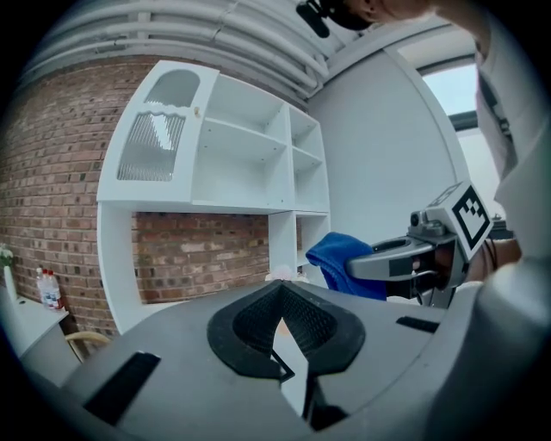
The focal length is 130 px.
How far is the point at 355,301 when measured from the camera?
0.210 ft

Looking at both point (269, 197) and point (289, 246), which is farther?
point (269, 197)

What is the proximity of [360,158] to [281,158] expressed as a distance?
0.689 metres

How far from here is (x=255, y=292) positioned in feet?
0.281

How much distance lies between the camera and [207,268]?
613 millimetres

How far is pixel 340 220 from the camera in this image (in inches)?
39.77

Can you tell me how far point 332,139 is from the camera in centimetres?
103.0

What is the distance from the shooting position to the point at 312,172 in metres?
0.795

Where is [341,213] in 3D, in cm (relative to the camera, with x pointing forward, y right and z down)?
(100.4, 52.0, -4.3)

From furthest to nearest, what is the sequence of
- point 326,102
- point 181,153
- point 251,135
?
point 326,102 > point 251,135 > point 181,153

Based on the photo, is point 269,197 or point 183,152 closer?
point 183,152

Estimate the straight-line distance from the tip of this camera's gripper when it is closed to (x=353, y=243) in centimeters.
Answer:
9.7

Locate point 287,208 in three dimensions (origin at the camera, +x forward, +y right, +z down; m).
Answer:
(0.558, 0.039, -0.041)

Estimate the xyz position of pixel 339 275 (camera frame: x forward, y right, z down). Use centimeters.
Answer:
(13.8, 7.3, 6.7)

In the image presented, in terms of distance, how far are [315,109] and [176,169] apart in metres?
1.523

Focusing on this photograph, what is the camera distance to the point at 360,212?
2.897 ft

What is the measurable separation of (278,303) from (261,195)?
67.8 centimetres

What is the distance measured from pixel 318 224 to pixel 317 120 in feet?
3.763

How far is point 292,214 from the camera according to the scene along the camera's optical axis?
0.576 m

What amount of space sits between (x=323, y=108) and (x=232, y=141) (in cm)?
118.9

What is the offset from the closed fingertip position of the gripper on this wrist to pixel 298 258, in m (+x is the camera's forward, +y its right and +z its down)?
(0.559, 0.100, 0.163)

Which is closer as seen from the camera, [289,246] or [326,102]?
[289,246]

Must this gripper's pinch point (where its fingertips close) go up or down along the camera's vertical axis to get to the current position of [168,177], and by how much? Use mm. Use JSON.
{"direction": "up", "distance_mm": 170}

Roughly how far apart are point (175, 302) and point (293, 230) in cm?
68.3

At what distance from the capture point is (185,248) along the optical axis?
559mm

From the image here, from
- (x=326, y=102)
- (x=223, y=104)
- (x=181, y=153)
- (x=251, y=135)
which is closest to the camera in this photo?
(x=181, y=153)

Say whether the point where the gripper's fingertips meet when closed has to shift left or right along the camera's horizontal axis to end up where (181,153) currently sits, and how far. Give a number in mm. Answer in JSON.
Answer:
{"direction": "left", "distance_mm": 295}
